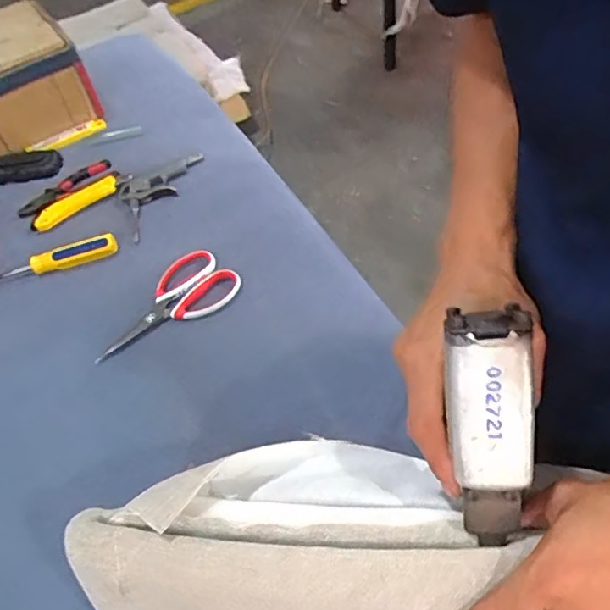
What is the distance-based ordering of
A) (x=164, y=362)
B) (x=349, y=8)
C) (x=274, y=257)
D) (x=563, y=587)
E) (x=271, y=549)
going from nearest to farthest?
1. (x=563, y=587)
2. (x=271, y=549)
3. (x=164, y=362)
4. (x=274, y=257)
5. (x=349, y=8)

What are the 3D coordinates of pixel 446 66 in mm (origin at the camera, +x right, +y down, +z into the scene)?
(499, -831, 1995)

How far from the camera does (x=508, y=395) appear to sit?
26.7 cm

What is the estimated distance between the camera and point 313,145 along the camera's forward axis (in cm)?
226.3

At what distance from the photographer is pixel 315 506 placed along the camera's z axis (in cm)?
32.7

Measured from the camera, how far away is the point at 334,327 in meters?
0.651

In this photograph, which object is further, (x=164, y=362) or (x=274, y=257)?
(x=274, y=257)

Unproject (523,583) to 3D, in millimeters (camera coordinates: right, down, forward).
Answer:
(114, 145, 273)

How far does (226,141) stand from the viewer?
91.2cm

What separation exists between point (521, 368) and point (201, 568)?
0.216m

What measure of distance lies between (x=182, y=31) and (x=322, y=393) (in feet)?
6.658

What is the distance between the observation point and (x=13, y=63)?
858 mm

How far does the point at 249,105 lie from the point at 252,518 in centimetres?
204.2

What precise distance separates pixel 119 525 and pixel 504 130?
354 millimetres

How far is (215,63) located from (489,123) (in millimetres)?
2012

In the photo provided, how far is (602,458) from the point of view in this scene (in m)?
0.319

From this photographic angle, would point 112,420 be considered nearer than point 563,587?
No

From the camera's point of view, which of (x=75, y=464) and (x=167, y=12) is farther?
(x=167, y=12)

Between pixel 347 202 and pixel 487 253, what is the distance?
155.9 centimetres

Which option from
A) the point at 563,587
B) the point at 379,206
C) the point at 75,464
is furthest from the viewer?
the point at 379,206

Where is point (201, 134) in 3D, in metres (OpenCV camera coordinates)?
(-0.172, -0.280, 0.931)

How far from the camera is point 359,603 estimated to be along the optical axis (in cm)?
30.3

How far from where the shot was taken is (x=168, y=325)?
2.170ft
